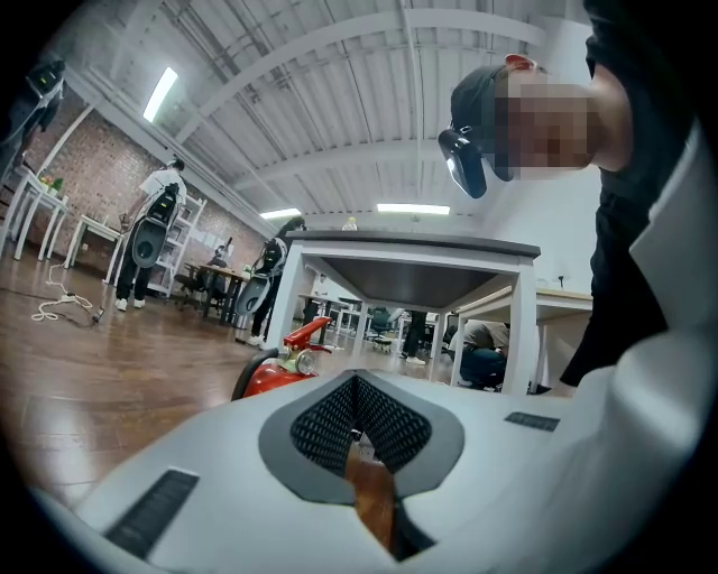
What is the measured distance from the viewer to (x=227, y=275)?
2072 millimetres

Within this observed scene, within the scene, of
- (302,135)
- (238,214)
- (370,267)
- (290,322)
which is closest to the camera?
(290,322)

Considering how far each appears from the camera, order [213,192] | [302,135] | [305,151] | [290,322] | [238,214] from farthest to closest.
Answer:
[238,214] → [213,192] → [305,151] → [302,135] → [290,322]

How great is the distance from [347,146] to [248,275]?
2.542m

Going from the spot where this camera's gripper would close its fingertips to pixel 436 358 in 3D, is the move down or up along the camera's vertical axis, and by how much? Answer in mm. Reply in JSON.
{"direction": "down", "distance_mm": 590}

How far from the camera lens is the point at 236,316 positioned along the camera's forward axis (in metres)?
2.339

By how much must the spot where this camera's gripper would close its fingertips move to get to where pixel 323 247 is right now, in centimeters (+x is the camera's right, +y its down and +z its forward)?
(-11.8, -17.6, 43.9)

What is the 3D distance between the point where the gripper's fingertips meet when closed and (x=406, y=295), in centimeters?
107.4

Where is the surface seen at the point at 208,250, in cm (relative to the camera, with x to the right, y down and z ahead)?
(-354.6, -80.1, 323.6)

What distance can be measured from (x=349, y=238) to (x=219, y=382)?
1.015 meters

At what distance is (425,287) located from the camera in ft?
2.818

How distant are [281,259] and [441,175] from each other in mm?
2929

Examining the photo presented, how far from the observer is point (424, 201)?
3.242 m

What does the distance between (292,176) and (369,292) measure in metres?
3.350

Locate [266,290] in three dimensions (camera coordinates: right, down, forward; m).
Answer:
(-0.897, 0.069, 1.565)

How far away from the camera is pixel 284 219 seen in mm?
4566

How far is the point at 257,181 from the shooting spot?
9.567 ft

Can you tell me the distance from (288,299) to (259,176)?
3640 millimetres

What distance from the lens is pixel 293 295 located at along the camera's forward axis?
55.0cm

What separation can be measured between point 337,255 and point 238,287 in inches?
109.51

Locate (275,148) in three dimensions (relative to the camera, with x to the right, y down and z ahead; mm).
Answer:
(-1475, -2471, 2410)

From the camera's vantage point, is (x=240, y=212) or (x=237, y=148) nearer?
(x=237, y=148)

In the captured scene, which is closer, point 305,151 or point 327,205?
point 305,151

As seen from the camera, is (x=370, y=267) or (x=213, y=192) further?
(x=213, y=192)

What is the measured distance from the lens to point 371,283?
99.0 centimetres

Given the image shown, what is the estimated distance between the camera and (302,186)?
3.433 meters

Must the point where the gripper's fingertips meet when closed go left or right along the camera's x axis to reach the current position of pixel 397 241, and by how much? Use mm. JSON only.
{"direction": "right", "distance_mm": 110}
